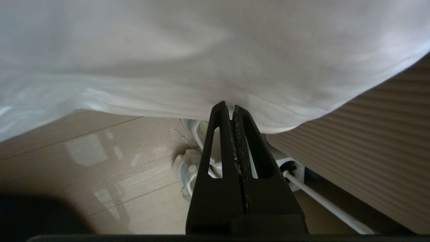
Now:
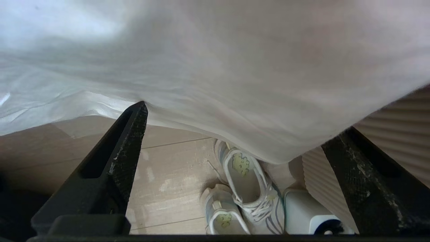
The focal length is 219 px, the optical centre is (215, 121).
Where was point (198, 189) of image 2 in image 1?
[168, 157]
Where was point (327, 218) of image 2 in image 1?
[285, 161]
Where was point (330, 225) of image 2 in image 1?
[286, 166]
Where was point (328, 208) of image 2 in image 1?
[285, 152]
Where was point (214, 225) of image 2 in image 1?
[191, 186]
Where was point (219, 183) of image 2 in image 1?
[188, 148]
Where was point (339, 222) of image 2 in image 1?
[293, 162]
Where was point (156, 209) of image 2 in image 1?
[131, 184]
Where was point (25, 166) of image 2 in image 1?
out of view
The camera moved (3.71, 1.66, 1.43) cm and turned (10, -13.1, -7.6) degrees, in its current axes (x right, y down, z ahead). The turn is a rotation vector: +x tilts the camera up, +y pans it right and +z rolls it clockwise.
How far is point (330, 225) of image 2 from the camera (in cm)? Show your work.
Match in image 1: (286, 166)
Lens distortion: small
With the camera's turn undone = (286, 166) rotated by (-10, 13.1, 7.6) degrees = (343, 230)
Parallax in x = 343 - 330 = 13 px
Pixels from centre = 343 - 215 = 128 px
Depth = (focal length × move right - pixels from centre × move ahead) / parallax = (219 × 3.71 - 128 × 1.43) / 13 = (812.49 - 183.04) / 13 = 629.45 / 13 = 48.4 cm
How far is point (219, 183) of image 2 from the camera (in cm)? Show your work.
Match in image 1: (188, 148)
Lens distortion: small
With the camera's turn undone = (188, 148) rotated by (-10, 13.1, 7.6) degrees = (232, 187)
Parallax in x = 232 - 219 = 13 px
Pixels from centre = 232 - 215 = 17 px
Depth = (focal length × move right - pixels from centre × move ahead) / parallax = (219 × 3.71 - 17 × 1.43) / 13 = (812.49 - 24.31) / 13 = 788.18 / 13 = 60.6 cm
